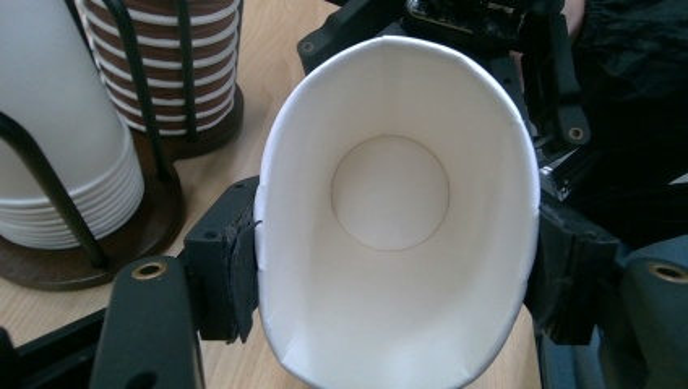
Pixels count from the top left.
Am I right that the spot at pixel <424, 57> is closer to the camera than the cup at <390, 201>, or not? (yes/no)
Yes

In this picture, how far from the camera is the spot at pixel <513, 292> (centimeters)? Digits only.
7.8

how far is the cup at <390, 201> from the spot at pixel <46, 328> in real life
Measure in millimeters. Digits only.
184

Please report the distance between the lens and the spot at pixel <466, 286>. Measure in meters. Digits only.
0.092

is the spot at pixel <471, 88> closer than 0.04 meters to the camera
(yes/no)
No

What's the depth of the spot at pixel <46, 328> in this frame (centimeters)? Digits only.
17.6

